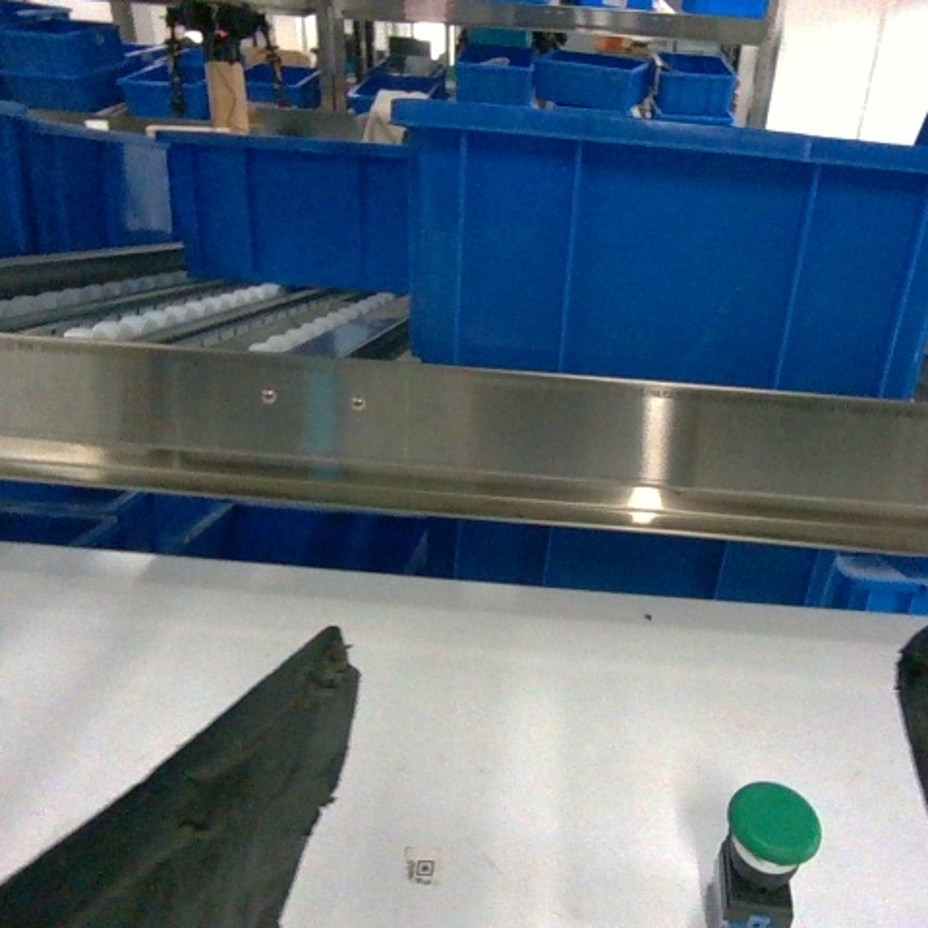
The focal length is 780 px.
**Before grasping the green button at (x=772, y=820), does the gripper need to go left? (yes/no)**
No

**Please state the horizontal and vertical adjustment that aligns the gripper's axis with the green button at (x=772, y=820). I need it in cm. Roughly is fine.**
It's 8cm to the right and 21cm down.

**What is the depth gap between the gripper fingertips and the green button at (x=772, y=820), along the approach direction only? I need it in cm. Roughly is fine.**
Looks like 13cm.

